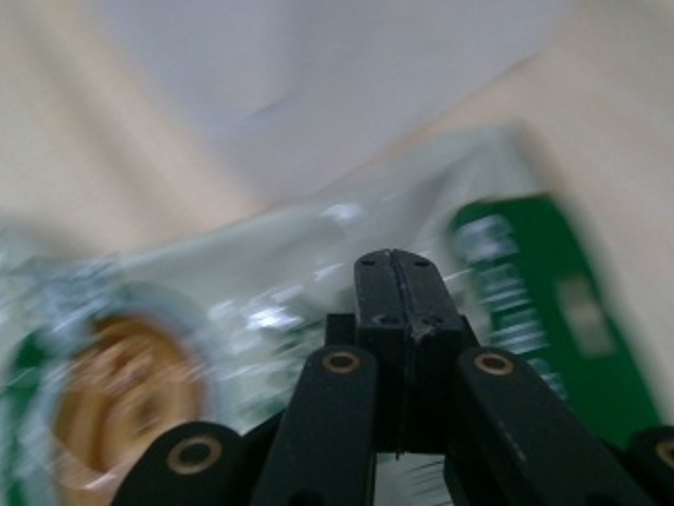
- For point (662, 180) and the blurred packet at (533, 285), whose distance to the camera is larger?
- point (662, 180)
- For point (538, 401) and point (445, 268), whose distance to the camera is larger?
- point (445, 268)
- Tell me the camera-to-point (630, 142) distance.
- 15.3 cm
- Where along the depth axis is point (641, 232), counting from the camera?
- 14.0 cm
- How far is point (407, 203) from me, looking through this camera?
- 14.2 cm
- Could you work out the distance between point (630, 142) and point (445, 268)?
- 8.4 cm
